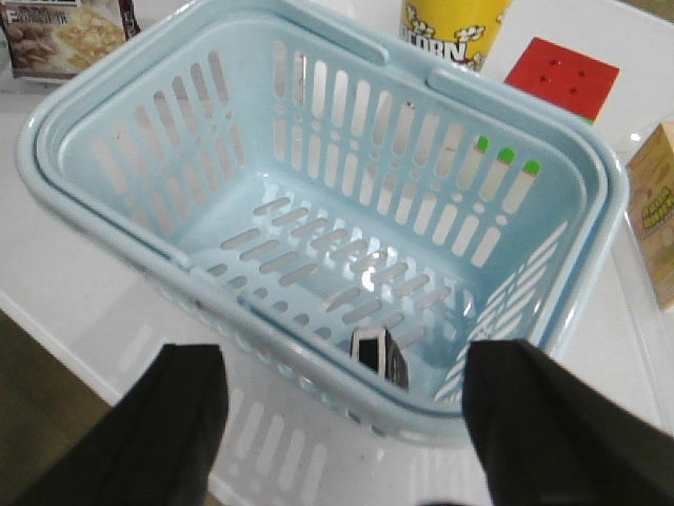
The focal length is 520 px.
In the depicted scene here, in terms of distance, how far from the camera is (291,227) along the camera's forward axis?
483mm

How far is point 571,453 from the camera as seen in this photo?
0.265ft

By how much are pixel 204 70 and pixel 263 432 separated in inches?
10.74

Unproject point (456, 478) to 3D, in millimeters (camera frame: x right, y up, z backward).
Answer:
(90, -173, -381)

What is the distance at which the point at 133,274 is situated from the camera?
0.45 meters

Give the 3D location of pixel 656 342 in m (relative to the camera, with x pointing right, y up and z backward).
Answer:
(0.276, -0.087, -0.447)

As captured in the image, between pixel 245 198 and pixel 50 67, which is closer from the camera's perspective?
pixel 245 198

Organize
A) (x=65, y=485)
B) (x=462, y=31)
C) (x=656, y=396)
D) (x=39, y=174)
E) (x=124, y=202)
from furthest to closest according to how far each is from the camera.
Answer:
(x=462, y=31), (x=656, y=396), (x=124, y=202), (x=39, y=174), (x=65, y=485)

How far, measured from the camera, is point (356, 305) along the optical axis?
0.44 metres

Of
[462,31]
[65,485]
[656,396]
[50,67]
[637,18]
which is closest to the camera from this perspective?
[65,485]

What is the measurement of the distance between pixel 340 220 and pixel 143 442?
16.20 inches

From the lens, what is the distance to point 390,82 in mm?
364

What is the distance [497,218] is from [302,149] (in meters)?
0.18

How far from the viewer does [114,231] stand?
0.26m

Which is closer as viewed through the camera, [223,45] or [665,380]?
[223,45]

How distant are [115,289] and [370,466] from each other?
255 millimetres

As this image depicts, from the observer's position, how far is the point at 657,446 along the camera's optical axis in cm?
7.4

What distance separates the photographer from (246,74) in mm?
417

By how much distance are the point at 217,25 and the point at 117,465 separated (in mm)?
351

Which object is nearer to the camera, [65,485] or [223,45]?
[65,485]

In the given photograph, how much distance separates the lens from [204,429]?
95mm

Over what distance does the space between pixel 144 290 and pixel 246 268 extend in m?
0.09

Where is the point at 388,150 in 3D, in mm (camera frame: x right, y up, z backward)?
(43, 71, -409)
